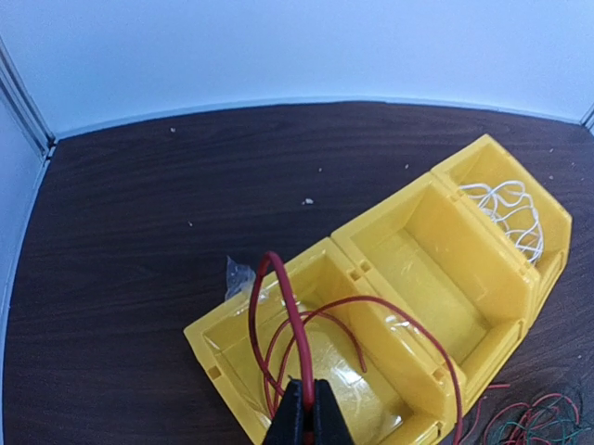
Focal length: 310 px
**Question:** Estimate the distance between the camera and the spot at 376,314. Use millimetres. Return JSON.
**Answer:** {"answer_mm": 196}

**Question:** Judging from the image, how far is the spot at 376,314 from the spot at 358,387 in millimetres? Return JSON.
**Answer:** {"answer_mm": 87}

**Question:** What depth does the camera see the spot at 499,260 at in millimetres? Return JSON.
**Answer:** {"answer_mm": 229}

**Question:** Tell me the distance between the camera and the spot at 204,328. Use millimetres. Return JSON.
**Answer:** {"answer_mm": 180}

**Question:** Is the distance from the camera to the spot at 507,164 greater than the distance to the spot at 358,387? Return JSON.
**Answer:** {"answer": true}

